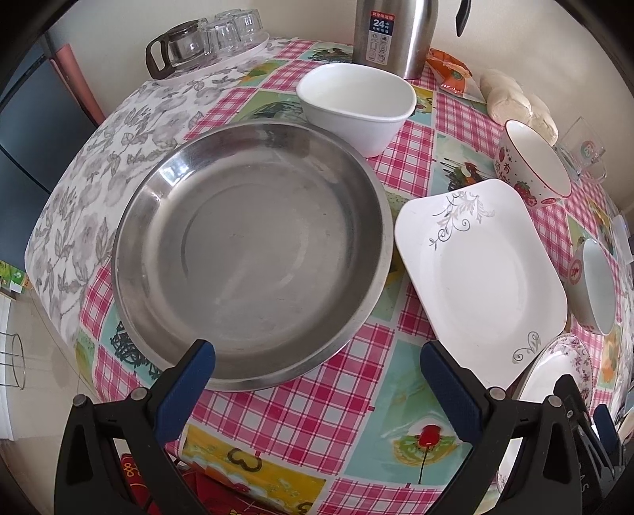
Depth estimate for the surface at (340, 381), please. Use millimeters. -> 160 mm
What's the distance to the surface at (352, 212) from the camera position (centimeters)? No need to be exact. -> 19 cm
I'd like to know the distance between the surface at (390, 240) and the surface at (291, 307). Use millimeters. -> 85 mm
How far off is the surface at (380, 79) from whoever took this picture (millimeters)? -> 197 mm
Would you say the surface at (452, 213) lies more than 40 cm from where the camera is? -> No
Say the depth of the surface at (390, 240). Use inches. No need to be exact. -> 6 in
